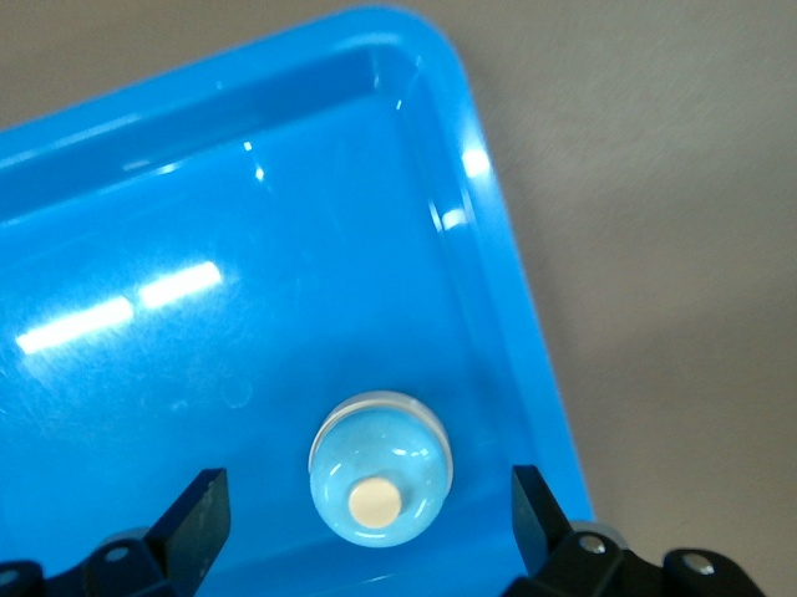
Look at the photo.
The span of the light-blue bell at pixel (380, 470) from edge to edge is 0.060 meters.
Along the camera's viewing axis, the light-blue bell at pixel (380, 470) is 0.186 meters out.
